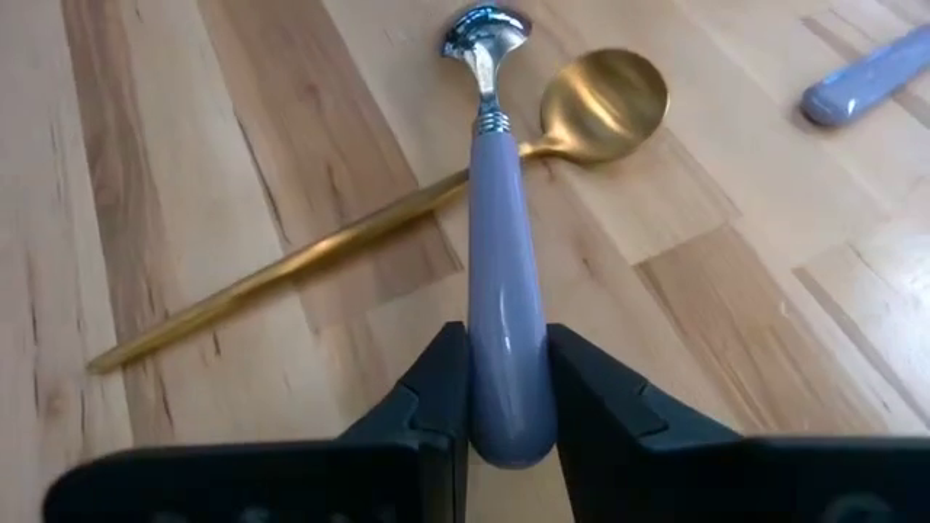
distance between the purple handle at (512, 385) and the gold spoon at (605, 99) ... 103 millimetres
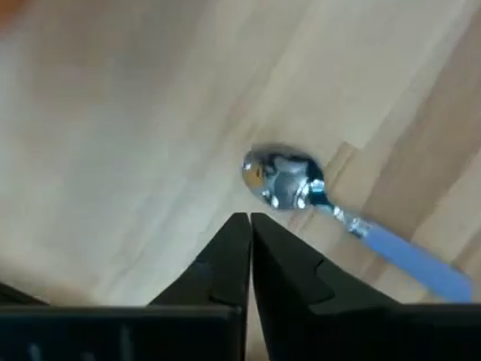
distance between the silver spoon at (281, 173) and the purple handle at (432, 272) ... 114 millimetres
